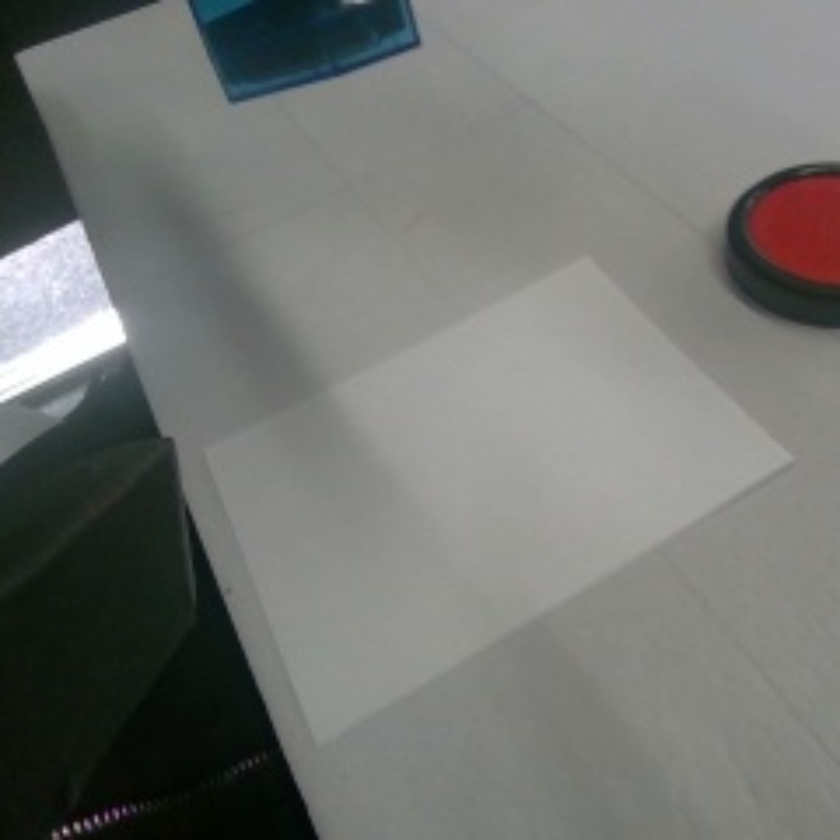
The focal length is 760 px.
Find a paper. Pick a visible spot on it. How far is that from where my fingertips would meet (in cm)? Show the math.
Where the fingertips would meet: pixel (548, 463), depth ≈ 11.2 cm
Paper: pixel (442, 498), depth ≈ 22.4 cm
Forward = object depth - fingertip depth = 22.4 - 11.2 = 11.2 cm
Right of the fingertips ≈ -2.2 cm
Down from the fingertips ≈ 1.7 cm
Total distance = √(forward² + right² + down²) = √(11.2² + (-2.2)² + 1.7²) = 11.5 cm
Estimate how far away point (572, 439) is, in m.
0.230
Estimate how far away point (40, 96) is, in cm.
40.4
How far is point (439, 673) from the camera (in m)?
0.193
